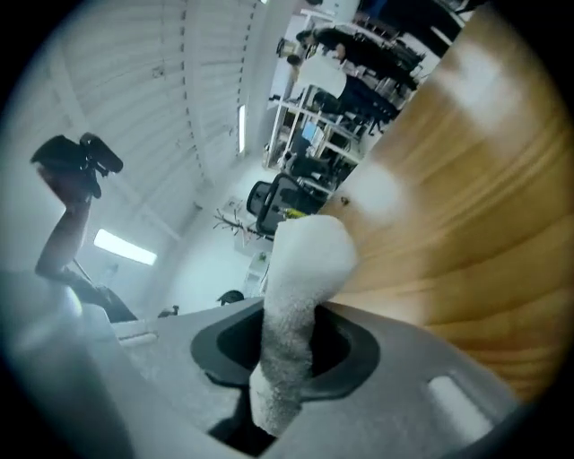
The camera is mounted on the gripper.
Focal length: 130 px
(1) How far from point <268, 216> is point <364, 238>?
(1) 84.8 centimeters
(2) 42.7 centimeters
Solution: 1
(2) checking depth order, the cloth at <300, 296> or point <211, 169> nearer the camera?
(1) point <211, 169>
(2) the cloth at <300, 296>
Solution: 2
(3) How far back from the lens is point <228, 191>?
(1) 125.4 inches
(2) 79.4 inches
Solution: 1
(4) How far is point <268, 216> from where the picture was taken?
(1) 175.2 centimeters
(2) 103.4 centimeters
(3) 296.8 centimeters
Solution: 2
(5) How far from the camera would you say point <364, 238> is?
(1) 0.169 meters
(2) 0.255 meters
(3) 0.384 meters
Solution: 2
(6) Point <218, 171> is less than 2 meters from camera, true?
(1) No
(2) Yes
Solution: 1
